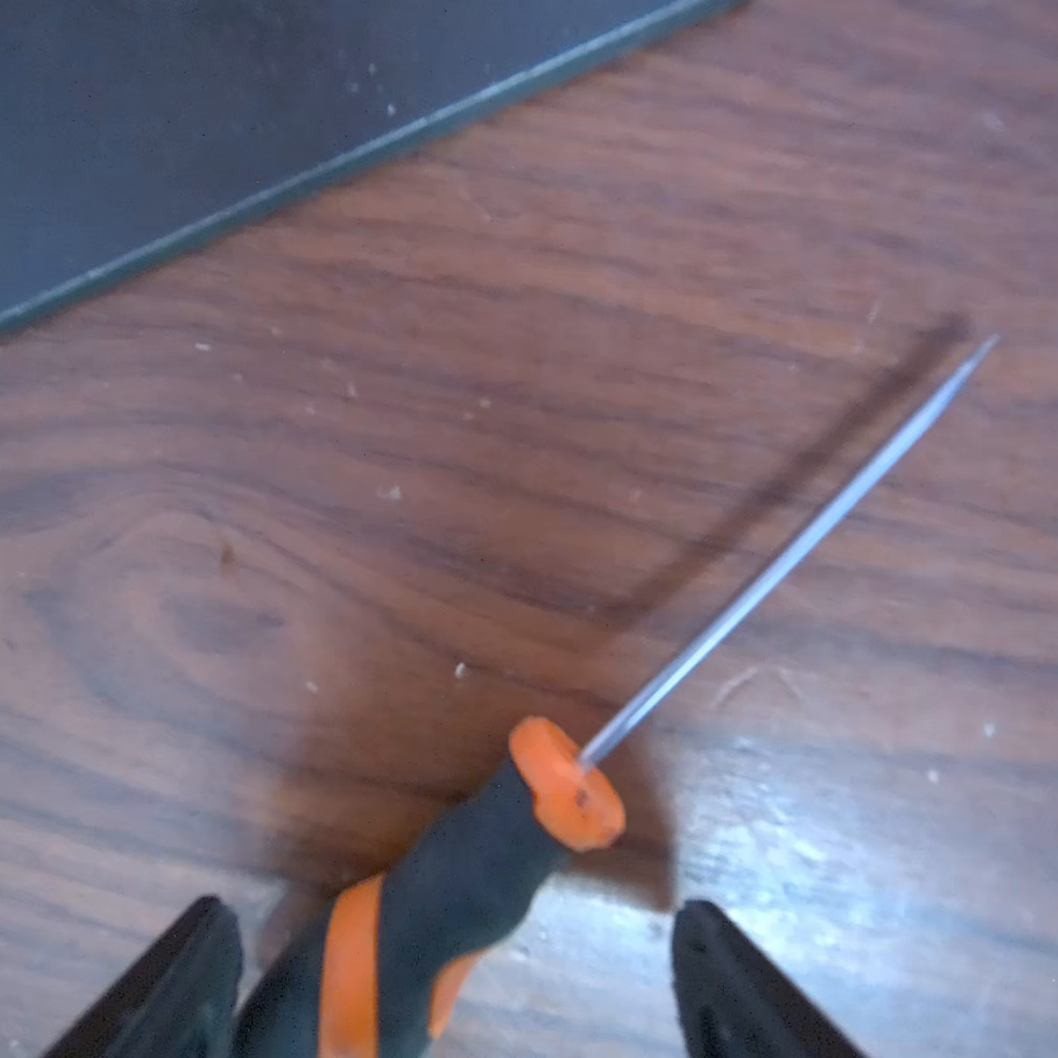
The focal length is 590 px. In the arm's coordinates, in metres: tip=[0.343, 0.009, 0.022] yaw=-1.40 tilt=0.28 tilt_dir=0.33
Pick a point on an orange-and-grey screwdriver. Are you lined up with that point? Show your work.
Orange-and-grey screwdriver: pixel (361, 986)
Spot straight below the gripper: (447, 906)
Gap right in the picture ~ -0.012 m
Gap up in the picture ~ -0.002 m
Picture right, in the arm's axes = (cos(yaw), sin(yaw)) = (cos(-1.40), sin(-1.40)) = (0.170, -0.985)
Picture up, in the arm's axes = (-sin(yaw), cos(yaw)) = (0.985, 0.170)
Move = gap right * picture right + gap up * picture up = -0.012 * (0.170, -0.985) + (-0.002) * (0.985, 0.170) = (-0.004, 0.011) m
New position = tip + move = (0.343, 0.009) + (-0.004, 0.011) = (0.339, 0.020) m
Distance to move = sqrt((-0.004)**2 + 0.011**2) = 0.012 m
Lined up (within 0.02 m)? 0.012 < 0.02, so yes
